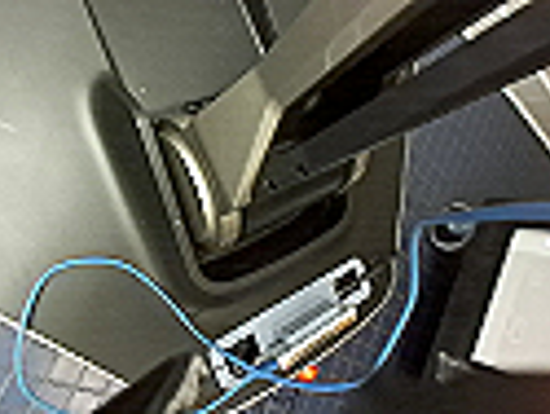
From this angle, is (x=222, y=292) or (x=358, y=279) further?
(x=358, y=279)

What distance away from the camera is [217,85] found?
436mm

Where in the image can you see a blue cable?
(530, 213)

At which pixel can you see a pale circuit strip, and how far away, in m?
(305, 319), 0.441 m

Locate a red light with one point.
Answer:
[310, 372]

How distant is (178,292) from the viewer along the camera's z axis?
36.4 cm

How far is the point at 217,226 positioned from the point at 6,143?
0.182m

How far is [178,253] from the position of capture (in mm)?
349

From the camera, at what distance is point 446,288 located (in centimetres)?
108.2

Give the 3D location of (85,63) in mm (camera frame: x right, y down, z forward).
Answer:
(-164, -124, 334)

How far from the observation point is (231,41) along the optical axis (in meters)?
0.446

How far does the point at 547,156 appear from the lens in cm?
145.7

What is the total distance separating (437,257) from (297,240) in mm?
786

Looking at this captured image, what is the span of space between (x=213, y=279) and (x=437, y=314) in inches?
34.45

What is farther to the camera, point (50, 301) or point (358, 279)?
point (358, 279)

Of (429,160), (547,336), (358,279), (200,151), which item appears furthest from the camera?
(429,160)

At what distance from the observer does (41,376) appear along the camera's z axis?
1.927 ft

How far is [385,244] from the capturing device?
1.698 ft

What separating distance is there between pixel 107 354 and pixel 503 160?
132.2 cm

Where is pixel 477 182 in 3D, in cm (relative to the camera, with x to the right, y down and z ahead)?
(60.1, -7.1, 122.6)
